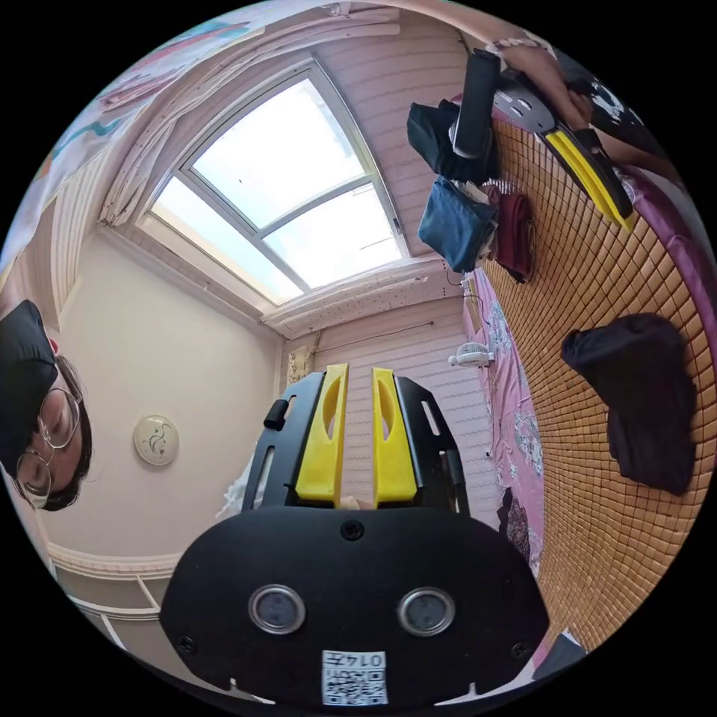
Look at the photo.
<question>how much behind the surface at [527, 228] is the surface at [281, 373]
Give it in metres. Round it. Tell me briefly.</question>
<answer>Around 3.2 meters, I think.</answer>
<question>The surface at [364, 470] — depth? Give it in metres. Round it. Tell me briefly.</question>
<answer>Somewhere near 2.9 meters.</answer>
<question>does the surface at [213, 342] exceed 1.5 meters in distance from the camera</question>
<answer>Yes.</answer>
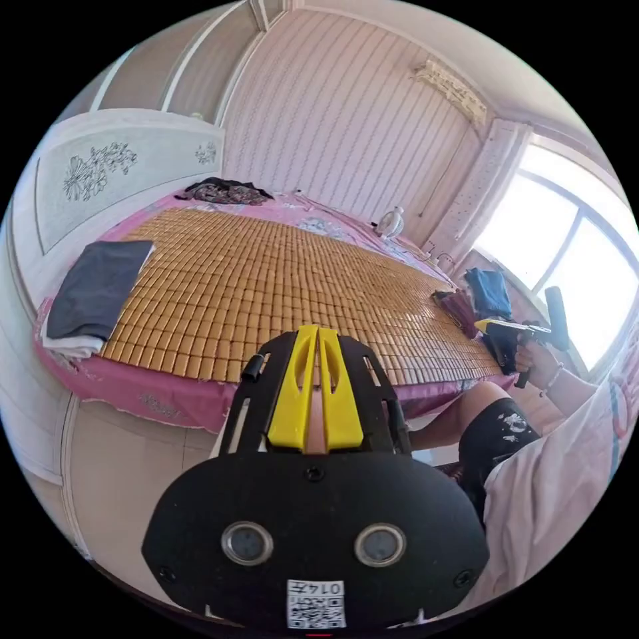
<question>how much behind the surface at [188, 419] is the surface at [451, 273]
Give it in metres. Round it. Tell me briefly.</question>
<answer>Around 1.8 meters, I think.</answer>
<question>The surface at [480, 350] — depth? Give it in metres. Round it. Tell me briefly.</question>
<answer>Somewhere near 1.0 meters.</answer>
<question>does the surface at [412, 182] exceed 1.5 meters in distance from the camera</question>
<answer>Yes.</answer>
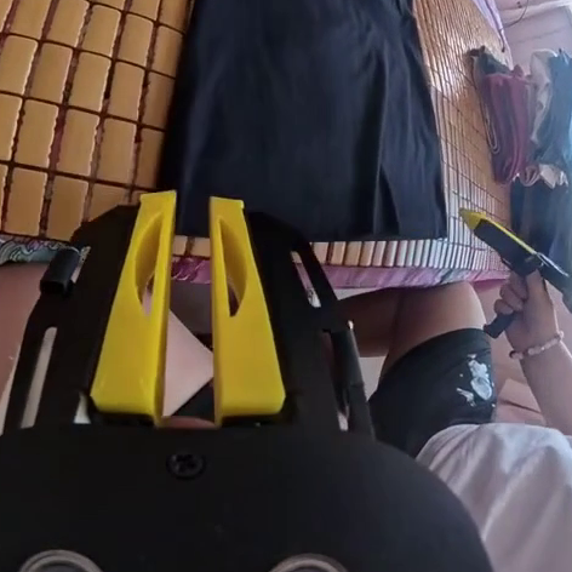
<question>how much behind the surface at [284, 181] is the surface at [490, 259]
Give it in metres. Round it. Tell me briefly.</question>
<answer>Around 0.6 meters, I think.</answer>
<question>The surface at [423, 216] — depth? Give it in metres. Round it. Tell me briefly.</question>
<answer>Somewhere near 0.6 meters.</answer>
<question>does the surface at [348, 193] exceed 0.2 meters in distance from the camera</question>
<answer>Yes.</answer>
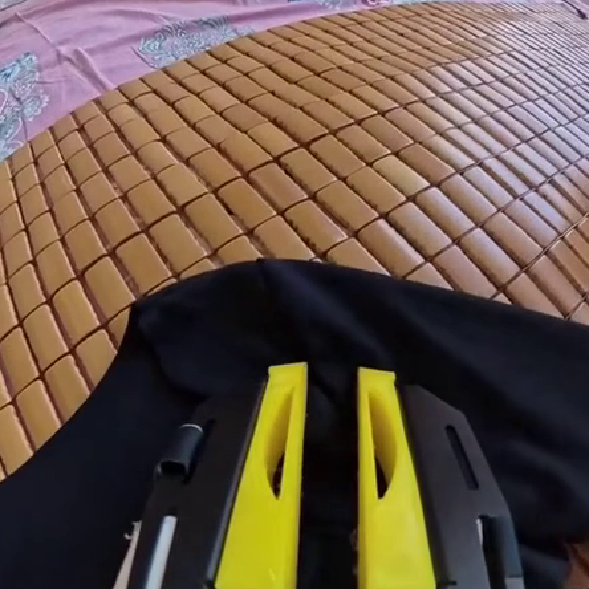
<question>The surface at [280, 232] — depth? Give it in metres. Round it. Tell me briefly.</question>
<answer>Somewhere near 0.3 meters.</answer>
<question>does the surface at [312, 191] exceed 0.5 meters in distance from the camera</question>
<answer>No.</answer>
